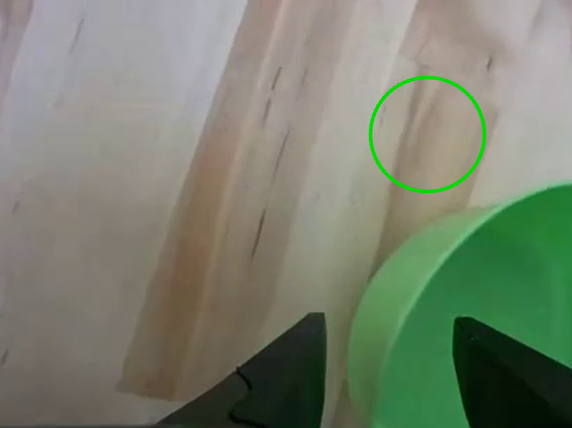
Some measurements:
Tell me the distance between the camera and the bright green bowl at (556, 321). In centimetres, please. 18 cm
